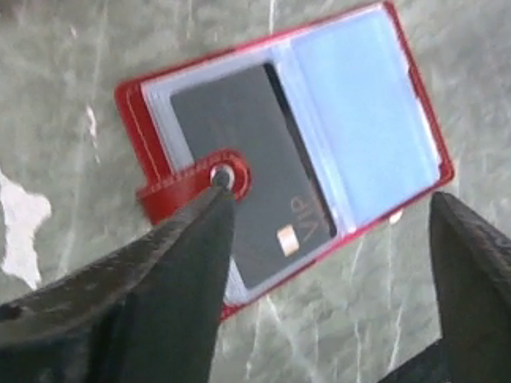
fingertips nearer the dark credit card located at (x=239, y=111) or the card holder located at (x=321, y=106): dark credit card
